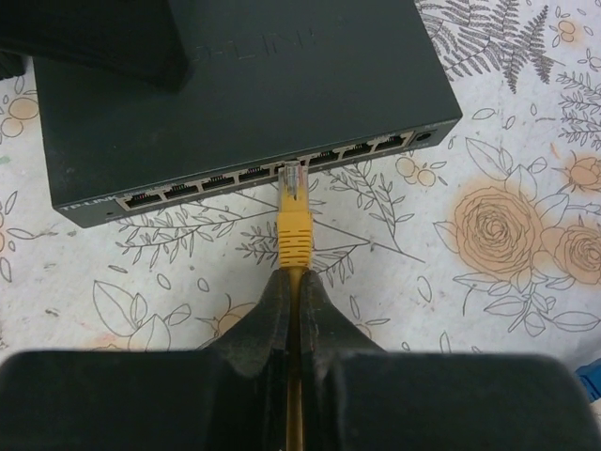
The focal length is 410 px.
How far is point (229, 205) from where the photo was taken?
0.171m

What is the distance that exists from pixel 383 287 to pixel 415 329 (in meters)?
0.021

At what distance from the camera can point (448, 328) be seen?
0.536ft

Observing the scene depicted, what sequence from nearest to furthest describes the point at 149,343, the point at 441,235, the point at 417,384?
the point at 417,384 < the point at 149,343 < the point at 441,235

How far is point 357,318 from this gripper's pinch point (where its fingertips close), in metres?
0.032

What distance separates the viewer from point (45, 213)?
16.3cm

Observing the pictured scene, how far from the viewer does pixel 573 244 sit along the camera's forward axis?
17.8 cm

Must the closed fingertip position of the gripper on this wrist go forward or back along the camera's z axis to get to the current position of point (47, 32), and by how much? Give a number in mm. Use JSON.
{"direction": "back", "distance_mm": 40}

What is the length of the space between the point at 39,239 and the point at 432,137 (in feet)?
0.549

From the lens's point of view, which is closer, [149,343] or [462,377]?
[462,377]

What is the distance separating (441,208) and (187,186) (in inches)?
4.24

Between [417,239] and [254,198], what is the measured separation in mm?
71

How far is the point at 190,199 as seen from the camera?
0.545 feet

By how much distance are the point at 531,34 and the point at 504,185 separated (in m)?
0.090

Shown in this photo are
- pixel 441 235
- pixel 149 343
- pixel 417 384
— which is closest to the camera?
pixel 417 384

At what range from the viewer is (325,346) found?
80mm

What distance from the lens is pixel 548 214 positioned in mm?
182

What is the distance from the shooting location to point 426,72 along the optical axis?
16.7 cm

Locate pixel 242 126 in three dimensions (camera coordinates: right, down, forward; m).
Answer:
(-0.022, -0.037, 0.153)

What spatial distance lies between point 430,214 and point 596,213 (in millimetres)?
79

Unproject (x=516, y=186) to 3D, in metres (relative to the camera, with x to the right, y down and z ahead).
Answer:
(0.098, -0.018, 0.184)

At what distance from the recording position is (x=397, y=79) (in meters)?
0.165

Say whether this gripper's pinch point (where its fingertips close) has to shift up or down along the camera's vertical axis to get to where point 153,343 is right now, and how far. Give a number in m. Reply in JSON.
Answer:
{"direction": "down", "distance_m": 0.025}

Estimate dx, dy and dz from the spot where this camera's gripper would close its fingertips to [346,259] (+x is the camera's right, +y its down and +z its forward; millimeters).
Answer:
(21, -6, 19)

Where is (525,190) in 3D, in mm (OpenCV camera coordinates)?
(102, -16, 184)
